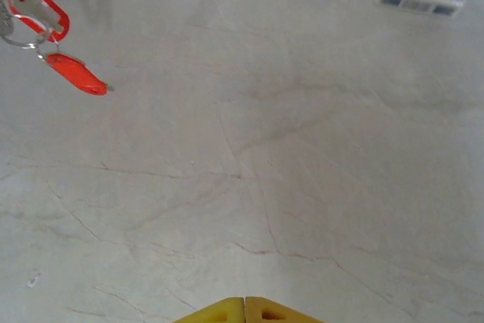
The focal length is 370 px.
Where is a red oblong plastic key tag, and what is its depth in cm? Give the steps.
Pixel: (70, 68)
Opposite edges: (69, 82), (84, 63)
Size in pixels = √((84 − 69)² + (82 − 63)²) = 24 px
True size ≈ 1.5 cm
Distance = focal length × true size / size in pixels = 370 × 1.5 / 24 = 23.1 cm
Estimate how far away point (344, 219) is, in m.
0.245
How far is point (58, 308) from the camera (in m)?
0.245
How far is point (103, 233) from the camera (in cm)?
25.4
